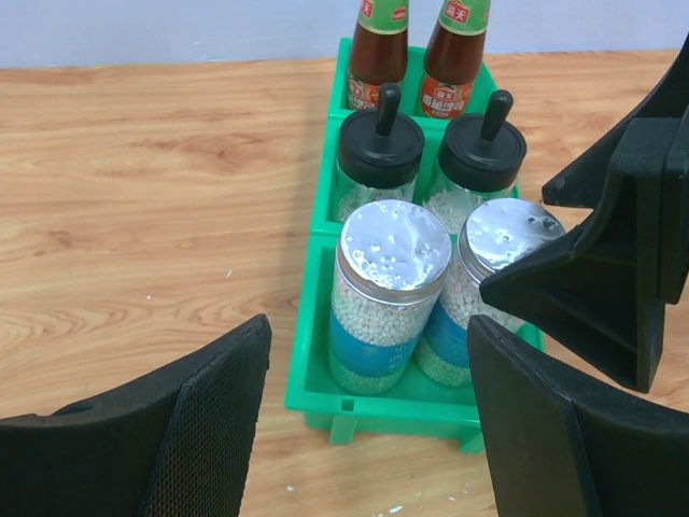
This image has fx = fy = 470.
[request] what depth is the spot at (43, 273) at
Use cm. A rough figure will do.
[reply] Approximately 38 cm.
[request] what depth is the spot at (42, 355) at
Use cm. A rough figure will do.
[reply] Approximately 34 cm.
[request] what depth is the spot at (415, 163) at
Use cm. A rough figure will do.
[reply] Approximately 33 cm.
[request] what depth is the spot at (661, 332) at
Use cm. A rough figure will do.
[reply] Approximately 15 cm.
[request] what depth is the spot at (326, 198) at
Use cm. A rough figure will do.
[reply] Approximately 34 cm.
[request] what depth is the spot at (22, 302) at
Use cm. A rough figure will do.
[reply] Approximately 37 cm.
